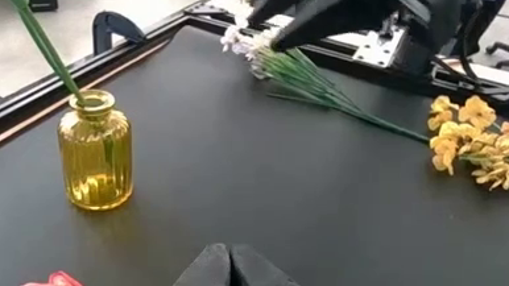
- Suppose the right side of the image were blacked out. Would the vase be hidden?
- no
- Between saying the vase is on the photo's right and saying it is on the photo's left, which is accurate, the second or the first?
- the second
